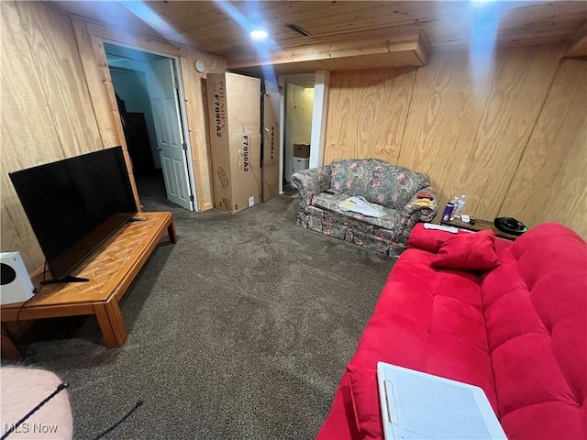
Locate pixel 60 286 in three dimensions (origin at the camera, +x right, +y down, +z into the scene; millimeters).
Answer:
(-1410, 403, 1455)

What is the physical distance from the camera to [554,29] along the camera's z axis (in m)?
1.87

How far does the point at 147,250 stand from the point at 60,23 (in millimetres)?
1964

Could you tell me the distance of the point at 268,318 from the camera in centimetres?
179

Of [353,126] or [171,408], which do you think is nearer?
[171,408]

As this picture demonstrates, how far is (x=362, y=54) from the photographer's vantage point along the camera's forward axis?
2.38 meters

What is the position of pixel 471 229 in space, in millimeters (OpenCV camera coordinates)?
(1711, 92, 2301)

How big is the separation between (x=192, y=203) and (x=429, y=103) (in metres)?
3.43

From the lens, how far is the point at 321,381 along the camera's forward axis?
4.56 feet

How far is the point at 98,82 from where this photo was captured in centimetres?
229

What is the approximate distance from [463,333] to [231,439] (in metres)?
1.23

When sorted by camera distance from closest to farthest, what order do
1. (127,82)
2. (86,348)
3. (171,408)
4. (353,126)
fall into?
(171,408) → (86,348) → (353,126) → (127,82)

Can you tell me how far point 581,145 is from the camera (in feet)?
6.92

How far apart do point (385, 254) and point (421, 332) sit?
1549mm

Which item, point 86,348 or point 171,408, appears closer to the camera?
point 171,408

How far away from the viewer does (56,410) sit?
3.43 feet

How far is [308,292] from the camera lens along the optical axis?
2.07 m

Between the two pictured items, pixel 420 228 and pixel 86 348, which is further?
pixel 420 228

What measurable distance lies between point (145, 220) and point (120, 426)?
1688 mm

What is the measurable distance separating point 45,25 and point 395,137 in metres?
3.48

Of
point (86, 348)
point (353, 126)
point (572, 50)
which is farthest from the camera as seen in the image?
point (353, 126)

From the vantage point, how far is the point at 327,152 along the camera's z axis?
3.71 meters

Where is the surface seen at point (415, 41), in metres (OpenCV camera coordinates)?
(1.06, -1.55, 2.09)
